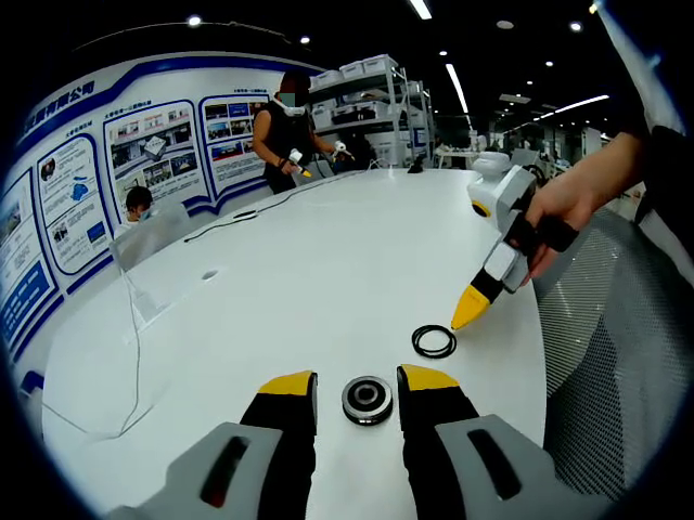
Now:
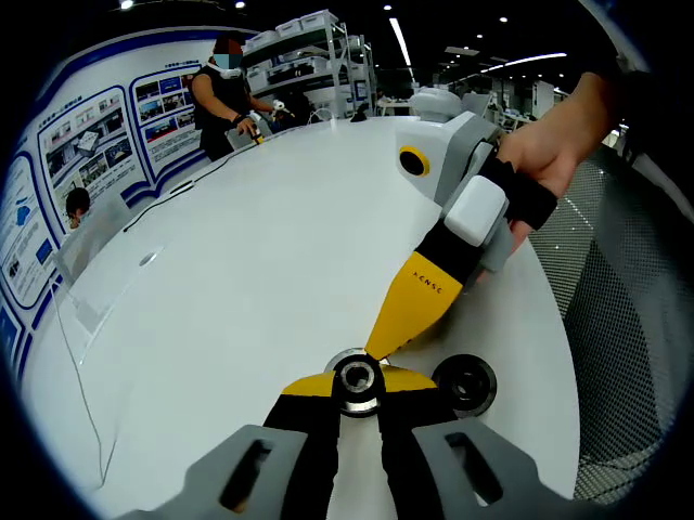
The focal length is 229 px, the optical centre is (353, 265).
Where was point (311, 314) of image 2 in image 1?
[346, 345]
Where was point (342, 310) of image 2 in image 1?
[370, 345]
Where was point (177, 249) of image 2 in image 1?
[240, 272]
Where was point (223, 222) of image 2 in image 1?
[284, 258]
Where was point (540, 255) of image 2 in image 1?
[548, 318]
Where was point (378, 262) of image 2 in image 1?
[406, 313]
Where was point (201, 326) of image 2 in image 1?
[256, 338]
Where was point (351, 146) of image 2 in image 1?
[404, 201]
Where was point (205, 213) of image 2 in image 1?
[267, 246]
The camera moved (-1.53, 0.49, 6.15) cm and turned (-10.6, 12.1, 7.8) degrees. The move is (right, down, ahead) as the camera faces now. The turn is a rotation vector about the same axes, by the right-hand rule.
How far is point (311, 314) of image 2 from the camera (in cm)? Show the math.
Match in image 1: (346, 345)
Lens distortion: small
Corrected for the turn = (346, 345) rotated by (10.6, -12.1, -7.8) degrees = (306, 305)
Parallax in y = 305 - 314 = -9 px, too small to triangulate
Depth by eye ≈ 18.5 cm
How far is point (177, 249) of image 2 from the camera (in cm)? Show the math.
Match in image 1: (240, 272)
Lens distortion: too large to triangulate
Depth by eye ≈ 30.8 cm
